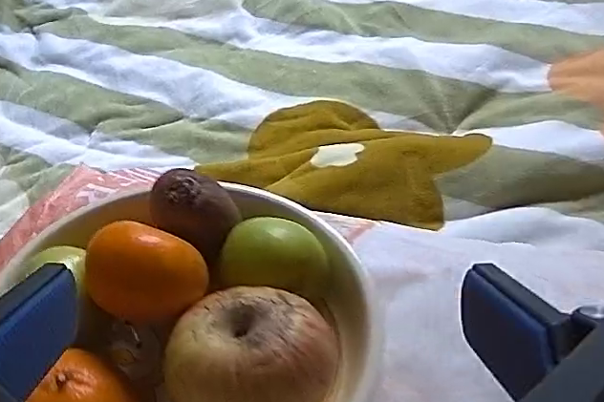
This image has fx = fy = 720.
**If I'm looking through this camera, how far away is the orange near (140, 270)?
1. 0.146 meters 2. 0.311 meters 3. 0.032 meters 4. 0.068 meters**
2

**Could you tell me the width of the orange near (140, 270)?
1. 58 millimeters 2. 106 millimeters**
1

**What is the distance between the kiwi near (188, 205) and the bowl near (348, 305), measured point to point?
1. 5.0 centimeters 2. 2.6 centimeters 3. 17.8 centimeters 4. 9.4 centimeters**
4

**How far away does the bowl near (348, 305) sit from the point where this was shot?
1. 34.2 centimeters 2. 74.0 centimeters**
1

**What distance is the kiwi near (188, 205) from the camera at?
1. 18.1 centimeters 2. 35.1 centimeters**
2

